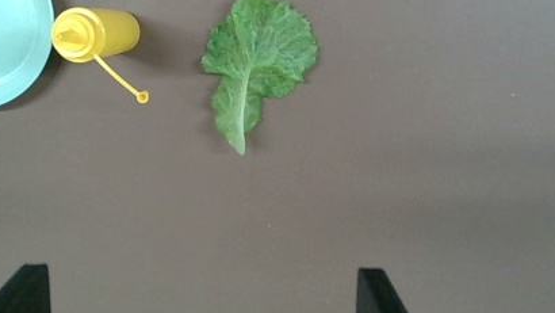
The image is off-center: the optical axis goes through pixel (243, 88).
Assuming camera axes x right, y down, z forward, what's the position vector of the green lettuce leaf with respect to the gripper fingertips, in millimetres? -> (27, -100, 409)
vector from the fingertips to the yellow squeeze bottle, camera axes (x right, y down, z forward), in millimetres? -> (-113, -106, 281)
